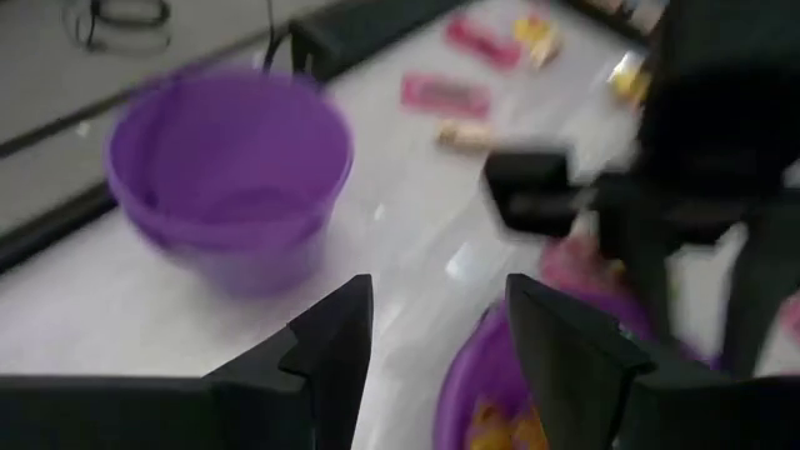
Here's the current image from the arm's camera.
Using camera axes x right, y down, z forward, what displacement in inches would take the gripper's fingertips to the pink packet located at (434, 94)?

(1.1, -7.2, 15.0)

